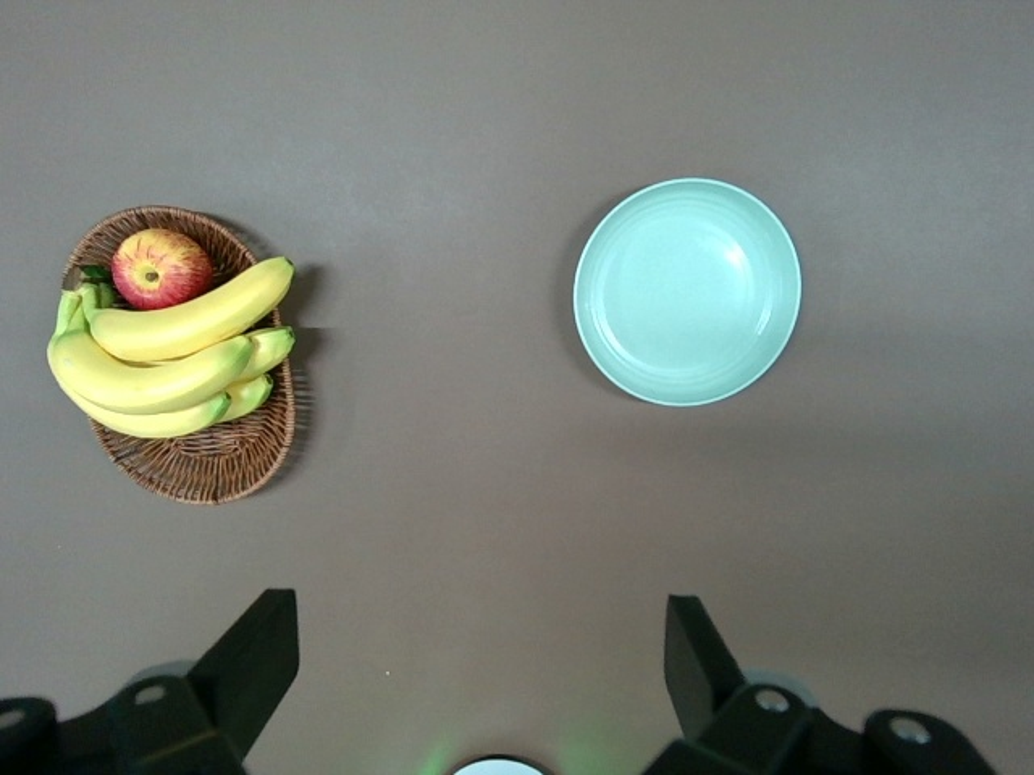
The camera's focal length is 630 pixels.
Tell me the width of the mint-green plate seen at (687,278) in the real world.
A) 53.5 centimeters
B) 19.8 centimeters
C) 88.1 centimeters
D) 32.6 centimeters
B
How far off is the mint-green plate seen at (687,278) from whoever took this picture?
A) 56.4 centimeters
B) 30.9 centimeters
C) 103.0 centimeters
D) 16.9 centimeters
A
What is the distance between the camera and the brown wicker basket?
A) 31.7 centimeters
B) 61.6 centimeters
B
